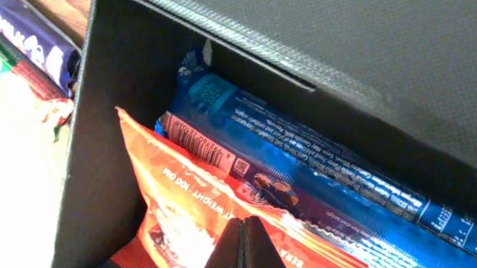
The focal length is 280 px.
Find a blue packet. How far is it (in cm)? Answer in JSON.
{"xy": [50, 51], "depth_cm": 19.0}
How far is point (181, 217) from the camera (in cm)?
11.7
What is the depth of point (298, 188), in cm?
11.1
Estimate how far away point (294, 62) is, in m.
0.067
